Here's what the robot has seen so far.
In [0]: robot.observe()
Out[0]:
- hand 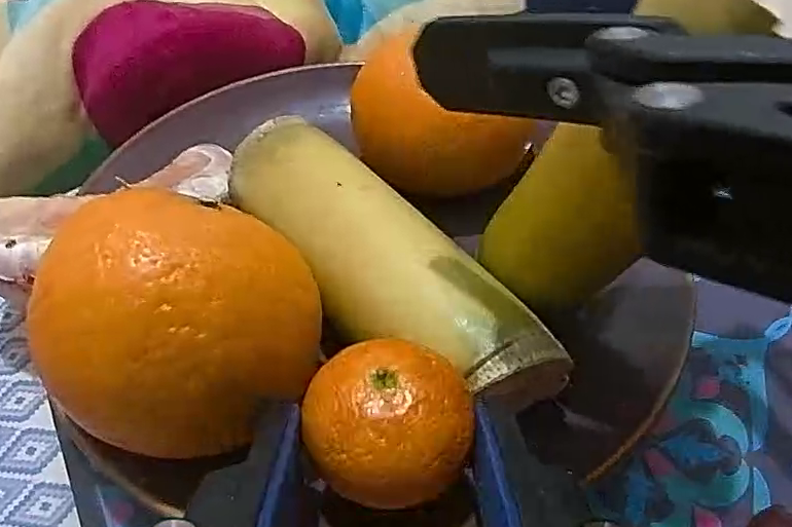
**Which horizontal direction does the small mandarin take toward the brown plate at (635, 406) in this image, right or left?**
right

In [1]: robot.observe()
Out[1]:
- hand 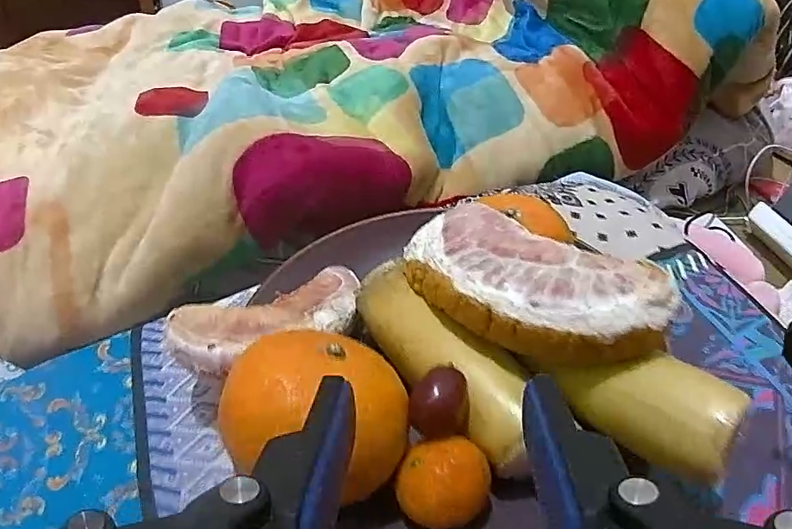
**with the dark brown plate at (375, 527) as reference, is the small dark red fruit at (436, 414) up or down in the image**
up

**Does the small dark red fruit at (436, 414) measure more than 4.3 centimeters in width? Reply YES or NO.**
NO

